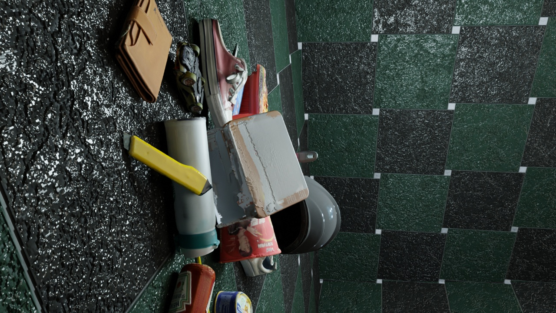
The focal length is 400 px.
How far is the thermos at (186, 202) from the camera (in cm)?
64.9
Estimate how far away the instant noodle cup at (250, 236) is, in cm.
87.7
